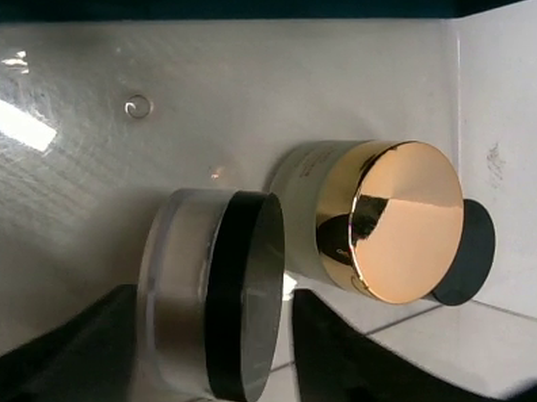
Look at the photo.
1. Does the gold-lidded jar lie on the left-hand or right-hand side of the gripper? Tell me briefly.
Confirmed: right.
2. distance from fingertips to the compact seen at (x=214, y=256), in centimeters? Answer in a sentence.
The fingertips are 1.5 cm from the compact seen at (x=214, y=256).
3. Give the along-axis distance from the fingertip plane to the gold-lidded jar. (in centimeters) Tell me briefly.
About 3.1 cm, forward only.
